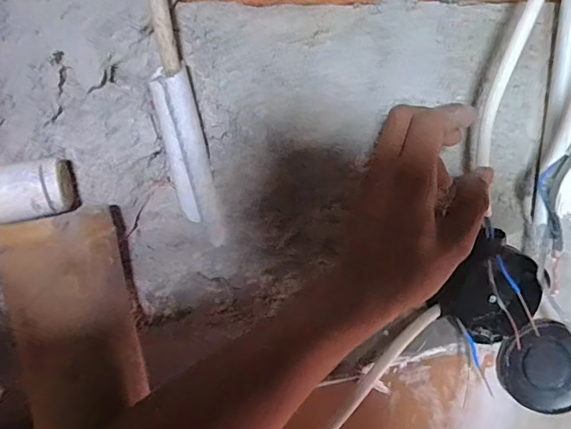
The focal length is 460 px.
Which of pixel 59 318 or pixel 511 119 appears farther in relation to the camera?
pixel 511 119

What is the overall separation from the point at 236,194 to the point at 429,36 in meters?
0.199

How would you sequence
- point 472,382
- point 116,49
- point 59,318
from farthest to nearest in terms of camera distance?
point 472,382, point 116,49, point 59,318

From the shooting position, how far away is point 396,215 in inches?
10.44

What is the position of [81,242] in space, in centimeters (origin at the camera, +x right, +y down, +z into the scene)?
(-11.4, 1.6, 27.9)

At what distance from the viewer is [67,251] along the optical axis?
0.902 feet

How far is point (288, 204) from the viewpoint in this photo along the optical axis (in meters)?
0.367

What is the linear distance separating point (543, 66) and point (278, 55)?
0.237 m

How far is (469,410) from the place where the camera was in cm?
44.6

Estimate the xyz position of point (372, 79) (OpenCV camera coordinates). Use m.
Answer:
(0.070, -0.108, 0.366)

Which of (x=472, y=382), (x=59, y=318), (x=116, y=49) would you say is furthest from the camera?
(x=472, y=382)

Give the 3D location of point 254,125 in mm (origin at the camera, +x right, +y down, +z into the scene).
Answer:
(-22, -66, 349)

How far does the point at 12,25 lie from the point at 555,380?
1.649 feet

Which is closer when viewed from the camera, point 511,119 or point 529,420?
point 511,119

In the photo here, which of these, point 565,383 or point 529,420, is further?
point 529,420

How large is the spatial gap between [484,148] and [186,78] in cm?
21.2

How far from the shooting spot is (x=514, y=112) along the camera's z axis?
0.395 m

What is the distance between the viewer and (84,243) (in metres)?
0.280

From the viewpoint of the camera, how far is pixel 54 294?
0.910 feet

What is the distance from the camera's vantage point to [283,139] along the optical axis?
356 millimetres

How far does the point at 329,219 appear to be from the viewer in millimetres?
377

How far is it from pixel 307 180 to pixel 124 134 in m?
0.135

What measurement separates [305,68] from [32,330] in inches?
9.89
